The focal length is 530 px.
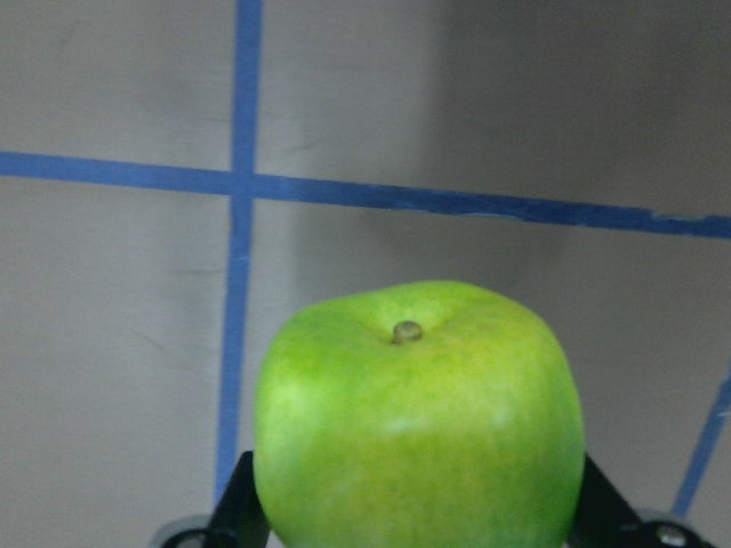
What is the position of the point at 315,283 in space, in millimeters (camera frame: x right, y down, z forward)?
(-23, 3, 232)

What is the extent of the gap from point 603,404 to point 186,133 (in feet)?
0.74

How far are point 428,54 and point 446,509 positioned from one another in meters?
0.16

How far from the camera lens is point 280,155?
0.21 metres

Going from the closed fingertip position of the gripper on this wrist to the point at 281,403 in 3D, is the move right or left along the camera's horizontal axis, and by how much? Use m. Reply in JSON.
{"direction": "left", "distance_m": 0.033}

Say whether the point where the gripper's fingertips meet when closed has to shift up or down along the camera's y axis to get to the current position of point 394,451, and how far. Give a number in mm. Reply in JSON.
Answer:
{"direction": "up", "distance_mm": 20}

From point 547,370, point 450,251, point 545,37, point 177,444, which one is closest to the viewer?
point 547,370

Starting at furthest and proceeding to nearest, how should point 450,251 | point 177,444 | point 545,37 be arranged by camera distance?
point 177,444 → point 450,251 → point 545,37

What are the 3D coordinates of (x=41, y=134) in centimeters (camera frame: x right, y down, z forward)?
(-12.9, -5.6, 20.9)

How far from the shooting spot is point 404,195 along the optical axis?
22.0cm

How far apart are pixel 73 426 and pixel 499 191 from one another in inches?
8.91

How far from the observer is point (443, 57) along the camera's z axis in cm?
20.3

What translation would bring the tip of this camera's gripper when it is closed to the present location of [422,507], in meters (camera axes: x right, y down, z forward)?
(-0.001, -0.009, -0.050)

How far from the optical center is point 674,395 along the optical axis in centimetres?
25.5

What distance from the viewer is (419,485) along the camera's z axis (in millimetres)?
110

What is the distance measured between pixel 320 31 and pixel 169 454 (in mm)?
206

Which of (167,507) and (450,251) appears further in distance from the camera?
(167,507)

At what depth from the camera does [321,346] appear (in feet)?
0.43

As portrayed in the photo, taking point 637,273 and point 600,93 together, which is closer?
point 600,93

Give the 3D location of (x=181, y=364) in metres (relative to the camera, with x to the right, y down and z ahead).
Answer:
(-0.086, 0.041, 0.244)

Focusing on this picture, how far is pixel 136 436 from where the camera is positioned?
0.26m

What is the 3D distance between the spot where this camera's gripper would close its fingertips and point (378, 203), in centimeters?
10.7

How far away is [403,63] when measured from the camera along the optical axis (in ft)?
0.67

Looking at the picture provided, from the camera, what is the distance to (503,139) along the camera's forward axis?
21.3cm

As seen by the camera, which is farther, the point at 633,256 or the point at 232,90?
the point at 633,256

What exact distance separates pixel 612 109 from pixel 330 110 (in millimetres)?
112

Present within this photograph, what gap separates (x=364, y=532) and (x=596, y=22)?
19.4 cm
